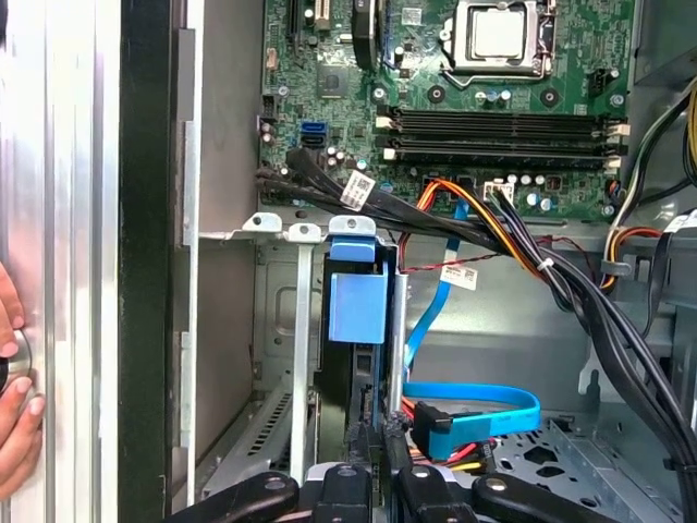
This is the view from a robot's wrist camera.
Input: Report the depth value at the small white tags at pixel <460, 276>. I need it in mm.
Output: About 258 millimeters from the camera.
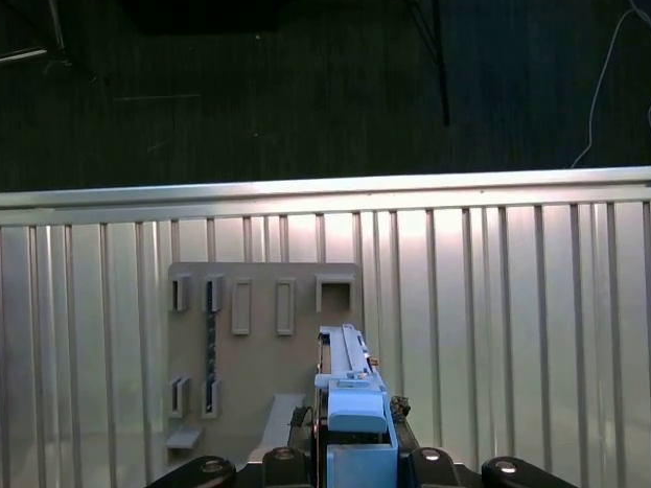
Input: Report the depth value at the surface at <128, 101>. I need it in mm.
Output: About 1273 millimeters from the camera.
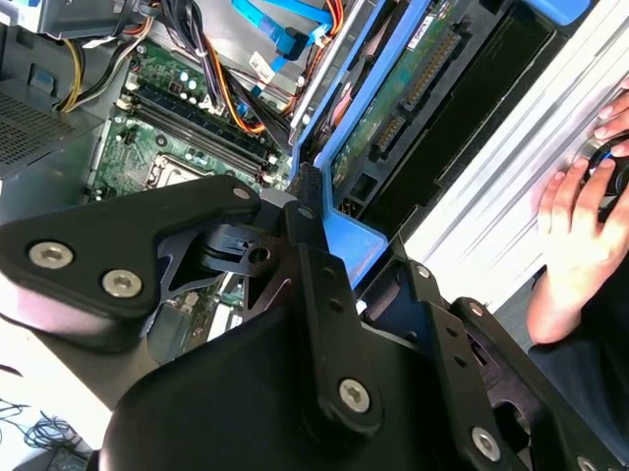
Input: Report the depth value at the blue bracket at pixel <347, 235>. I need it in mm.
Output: About 141 millimeters from the camera.
